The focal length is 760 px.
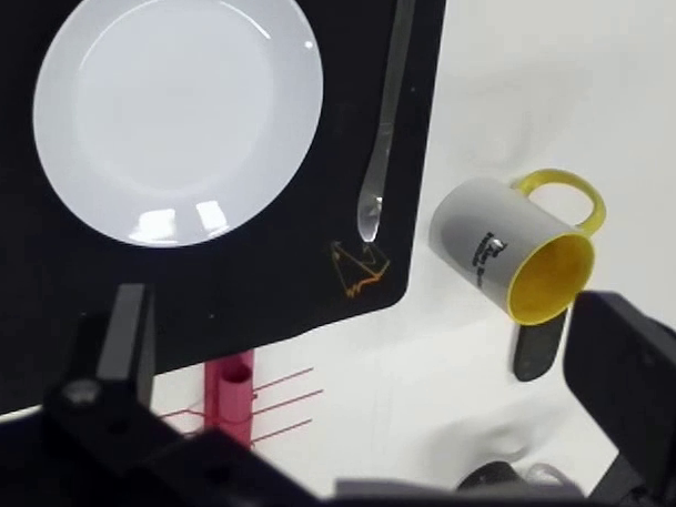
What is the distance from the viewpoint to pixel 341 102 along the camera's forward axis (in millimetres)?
538

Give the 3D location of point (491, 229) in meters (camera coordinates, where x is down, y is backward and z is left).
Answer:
(-0.019, -0.606, -0.113)

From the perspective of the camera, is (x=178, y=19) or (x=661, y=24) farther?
(x=661, y=24)

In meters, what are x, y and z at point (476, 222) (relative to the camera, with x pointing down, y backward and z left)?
(-0.025, -0.616, -0.105)

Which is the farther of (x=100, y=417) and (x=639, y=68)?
(x=639, y=68)

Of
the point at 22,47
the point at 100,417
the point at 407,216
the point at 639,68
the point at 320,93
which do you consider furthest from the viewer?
the point at 639,68

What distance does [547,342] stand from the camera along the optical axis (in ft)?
2.654

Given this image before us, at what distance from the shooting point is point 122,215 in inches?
18.79

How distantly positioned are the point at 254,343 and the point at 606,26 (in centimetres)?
37.3

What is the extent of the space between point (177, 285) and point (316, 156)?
138 millimetres

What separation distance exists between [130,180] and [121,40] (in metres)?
0.092

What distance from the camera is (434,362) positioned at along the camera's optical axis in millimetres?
750

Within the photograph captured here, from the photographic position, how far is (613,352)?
156 mm

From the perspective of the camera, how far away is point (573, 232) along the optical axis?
59.3 cm

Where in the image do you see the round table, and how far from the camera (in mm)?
[597,44], 639 mm

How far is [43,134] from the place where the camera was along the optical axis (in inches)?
16.52

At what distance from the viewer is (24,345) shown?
50.5 centimetres

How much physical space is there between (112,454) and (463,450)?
800 mm
